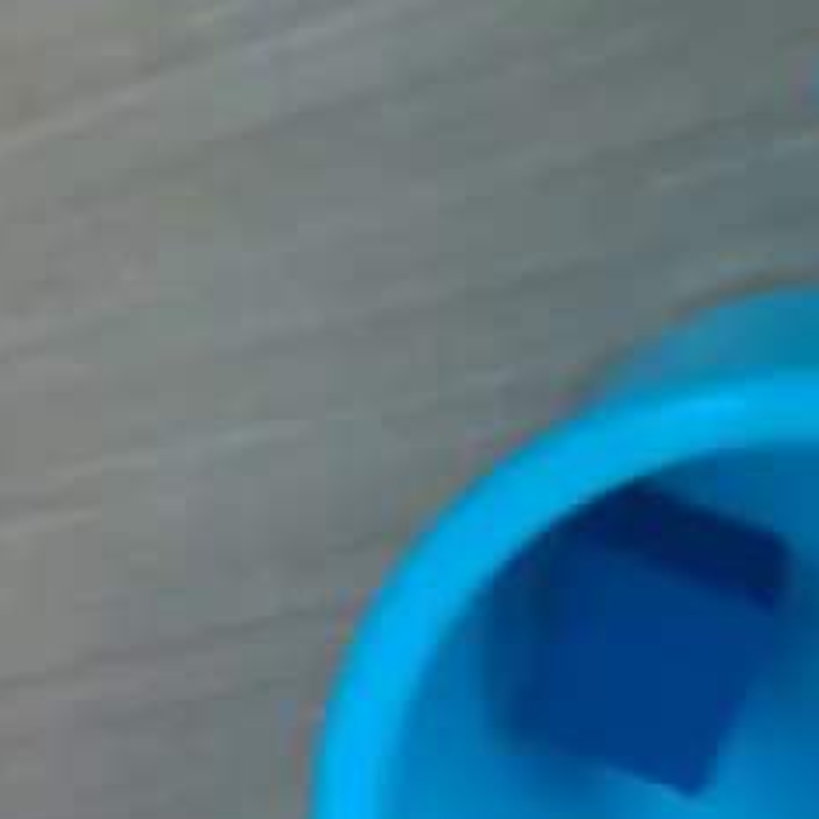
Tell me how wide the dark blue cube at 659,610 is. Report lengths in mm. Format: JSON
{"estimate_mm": 27}
